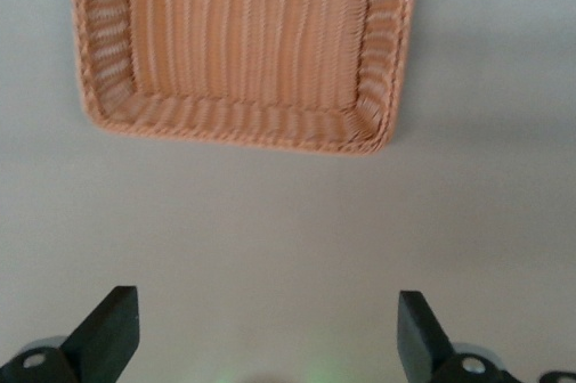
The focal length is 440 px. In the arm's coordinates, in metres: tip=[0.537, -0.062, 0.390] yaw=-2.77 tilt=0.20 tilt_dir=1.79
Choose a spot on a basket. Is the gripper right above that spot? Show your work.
Basket: pixel (243, 22)
Spot straight below the gripper: (296, 111)
Offset right in the image ≈ -0.059 m
Offset up in the image ≈ 0.104 m
Image right, in the arm's axes = (cos(yaw), sin(yaw)) = (cos(-2.77), sin(-2.77)) = (-0.932, -0.363)
Image up, in the arm's axes = (-sin(yaw), cos(yaw)) = (0.363, -0.932)
Move = offset right × image right + offset up × image up = -0.059 × (-0.932, -0.363) + 0.104 × (0.363, -0.932) = (0.093, -0.076) m
Target = tip + move = (0.537, -0.062) + (0.093, -0.076) = (0.630, -0.138) m
Length of the move = √(0.093² + (-0.076)²) = 0.120 m
Lined up (within 0.02 m)? 0.120 ≥ 0.02, so no
